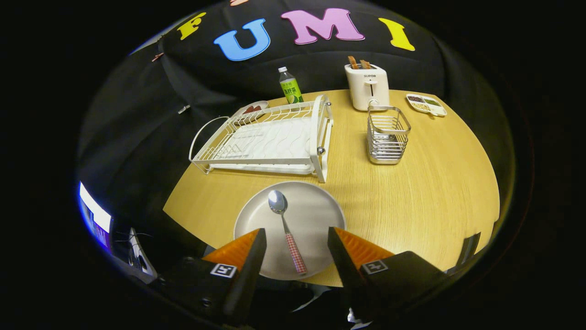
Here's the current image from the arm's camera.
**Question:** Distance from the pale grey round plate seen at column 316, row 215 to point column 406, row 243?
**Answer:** About 6.5 in.

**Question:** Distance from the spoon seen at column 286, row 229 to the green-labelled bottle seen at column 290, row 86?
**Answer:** About 19.8 in.

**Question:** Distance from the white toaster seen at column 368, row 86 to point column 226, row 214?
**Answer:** About 21.4 in.

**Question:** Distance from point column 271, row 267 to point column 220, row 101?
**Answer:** About 42.2 in.

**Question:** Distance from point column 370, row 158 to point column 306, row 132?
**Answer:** About 7.8 in.

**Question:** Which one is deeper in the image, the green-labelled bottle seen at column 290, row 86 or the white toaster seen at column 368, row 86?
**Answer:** The green-labelled bottle.

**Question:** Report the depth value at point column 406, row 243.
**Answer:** About 6.2 in.

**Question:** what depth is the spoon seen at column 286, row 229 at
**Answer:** About 9.4 in.

